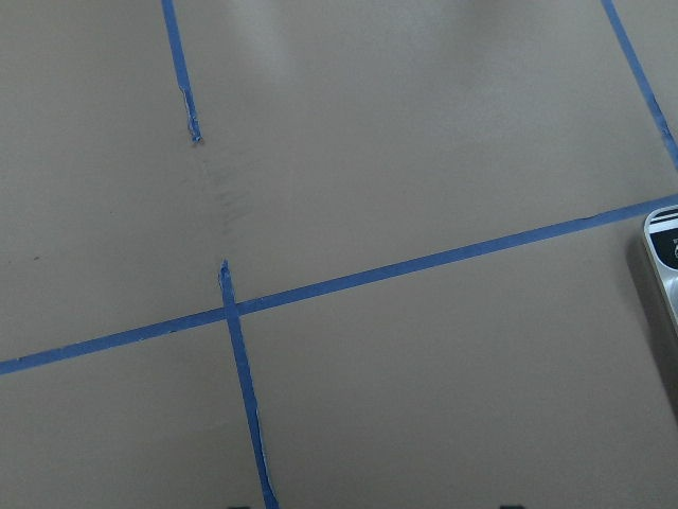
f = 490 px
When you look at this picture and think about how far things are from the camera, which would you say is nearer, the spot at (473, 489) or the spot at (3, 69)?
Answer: The spot at (473, 489).
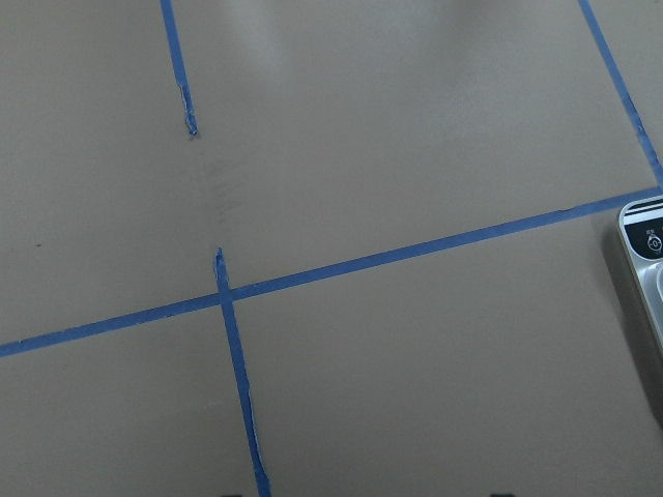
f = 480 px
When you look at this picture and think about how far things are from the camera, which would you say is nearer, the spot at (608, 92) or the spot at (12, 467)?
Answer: The spot at (12, 467).
